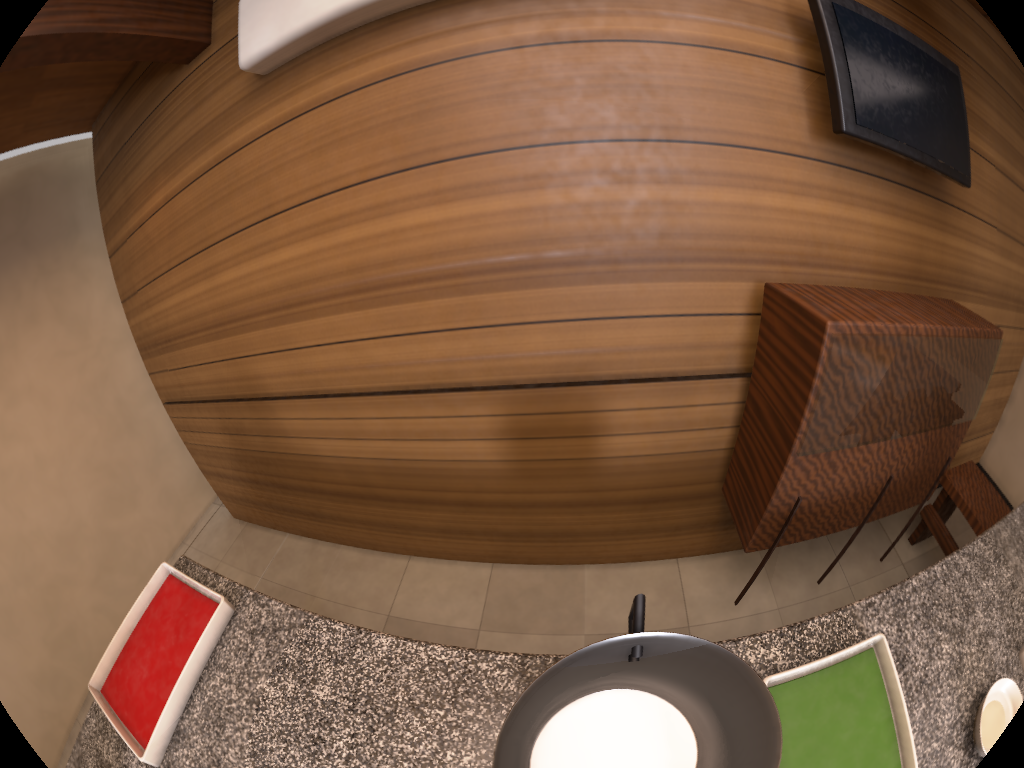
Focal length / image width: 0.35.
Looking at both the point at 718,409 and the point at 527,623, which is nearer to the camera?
the point at 718,409

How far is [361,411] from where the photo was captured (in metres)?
1.394

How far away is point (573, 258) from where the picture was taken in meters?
1.037

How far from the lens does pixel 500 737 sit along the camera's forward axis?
0.262 m

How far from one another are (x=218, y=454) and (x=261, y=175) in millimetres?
1769

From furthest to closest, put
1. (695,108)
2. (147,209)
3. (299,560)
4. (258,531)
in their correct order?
(258,531), (299,560), (147,209), (695,108)

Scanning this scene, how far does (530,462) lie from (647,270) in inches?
32.82

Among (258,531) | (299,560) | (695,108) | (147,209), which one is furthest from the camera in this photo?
(258,531)

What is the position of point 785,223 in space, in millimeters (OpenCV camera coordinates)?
(879, -516, 854)

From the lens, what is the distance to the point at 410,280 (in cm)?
113.5

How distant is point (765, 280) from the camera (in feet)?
3.154

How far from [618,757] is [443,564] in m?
1.617

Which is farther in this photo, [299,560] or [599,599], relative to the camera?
[299,560]

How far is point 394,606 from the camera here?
160.8 cm

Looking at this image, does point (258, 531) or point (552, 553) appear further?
point (258, 531)

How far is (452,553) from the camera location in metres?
1.825

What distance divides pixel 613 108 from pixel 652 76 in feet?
0.551

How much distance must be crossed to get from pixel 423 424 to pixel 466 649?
2.927ft

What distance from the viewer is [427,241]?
1063 mm

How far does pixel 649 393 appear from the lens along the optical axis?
46.69 inches

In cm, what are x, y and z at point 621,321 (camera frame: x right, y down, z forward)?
(35.1, -20.0, 111.5)

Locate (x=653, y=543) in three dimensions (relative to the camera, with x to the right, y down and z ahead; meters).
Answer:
(0.704, 0.793, 1.593)

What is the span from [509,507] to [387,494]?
599mm
